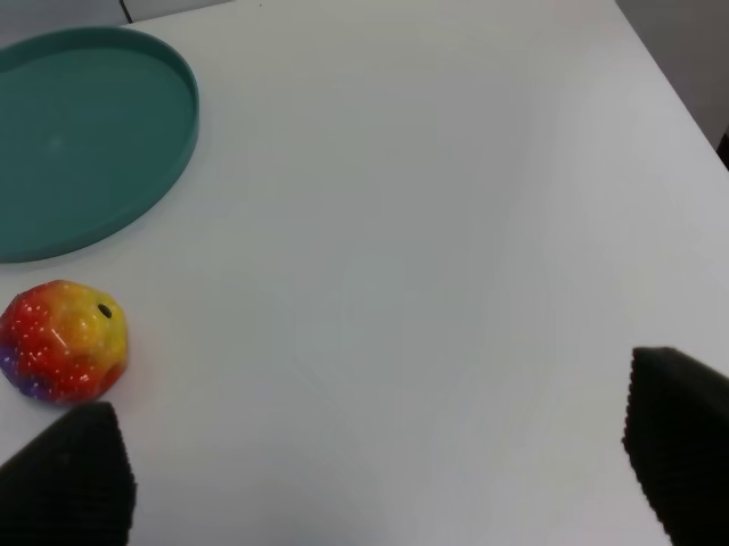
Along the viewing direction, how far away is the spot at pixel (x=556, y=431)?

about 37.3 centimeters

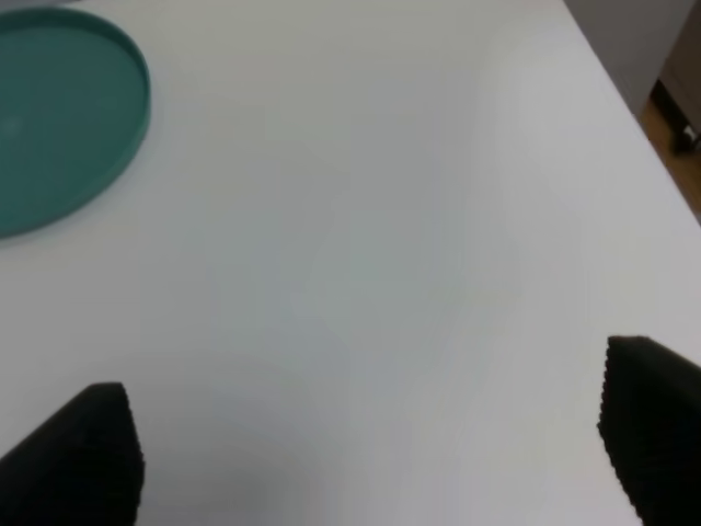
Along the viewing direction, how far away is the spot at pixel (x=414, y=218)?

about 46.4 centimeters

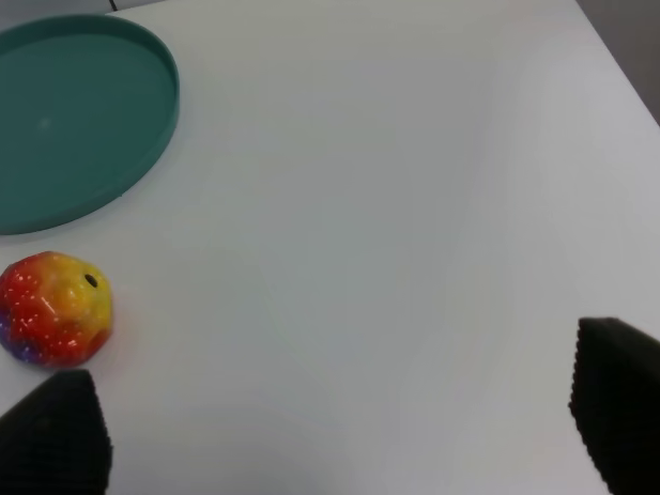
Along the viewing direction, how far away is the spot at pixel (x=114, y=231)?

about 46.3 centimeters

